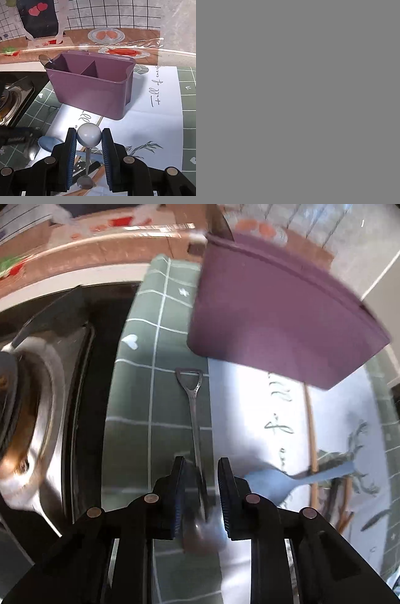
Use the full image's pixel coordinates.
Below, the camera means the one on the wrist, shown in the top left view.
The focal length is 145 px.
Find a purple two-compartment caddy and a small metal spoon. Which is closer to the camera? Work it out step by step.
Purple two-compartment caddy: at (89, 87), depth ≈ 28.1 cm
Small metal spoon: at (89, 135), depth ≈ 10.9 cm
Comparison: 10.9 < 28.1
Closer: small metal spoon
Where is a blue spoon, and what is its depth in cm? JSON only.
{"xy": [49, 143], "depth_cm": 28.7}
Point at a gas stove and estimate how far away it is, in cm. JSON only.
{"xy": [7, 97], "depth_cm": 38.1}
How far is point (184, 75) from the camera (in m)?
0.351
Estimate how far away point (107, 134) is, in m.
0.108
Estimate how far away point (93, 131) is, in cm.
11.0
